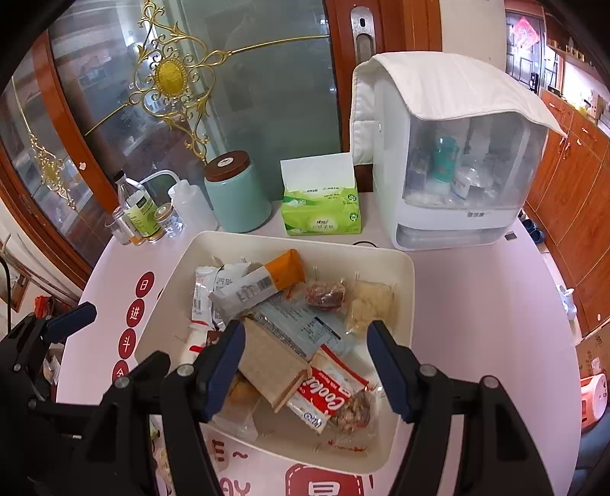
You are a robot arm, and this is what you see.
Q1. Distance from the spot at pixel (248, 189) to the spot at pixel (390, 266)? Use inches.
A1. around 10.4 inches

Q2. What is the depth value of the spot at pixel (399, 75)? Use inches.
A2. around 6.0 inches

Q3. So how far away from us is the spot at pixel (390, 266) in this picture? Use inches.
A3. around 10.9 inches

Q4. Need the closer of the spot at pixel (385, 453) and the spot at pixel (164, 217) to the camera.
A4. the spot at pixel (385, 453)

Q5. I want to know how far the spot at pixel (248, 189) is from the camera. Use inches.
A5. around 15.0 inches

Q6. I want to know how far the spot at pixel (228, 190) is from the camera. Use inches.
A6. around 14.3 inches

